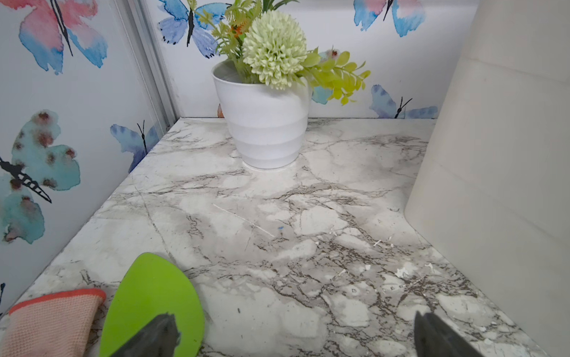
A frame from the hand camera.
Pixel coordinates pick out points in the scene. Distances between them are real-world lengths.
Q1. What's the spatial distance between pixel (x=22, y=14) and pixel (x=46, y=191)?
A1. Looks like 187 mm.

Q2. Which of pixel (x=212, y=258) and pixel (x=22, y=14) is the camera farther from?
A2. Pixel (x=22, y=14), I'd say.

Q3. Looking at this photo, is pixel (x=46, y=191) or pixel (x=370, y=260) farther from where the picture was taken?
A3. Pixel (x=46, y=191), by depth.

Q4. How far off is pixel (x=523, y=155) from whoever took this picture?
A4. Roughly 154 mm.

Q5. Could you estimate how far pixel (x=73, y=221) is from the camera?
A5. It's 334 mm away.

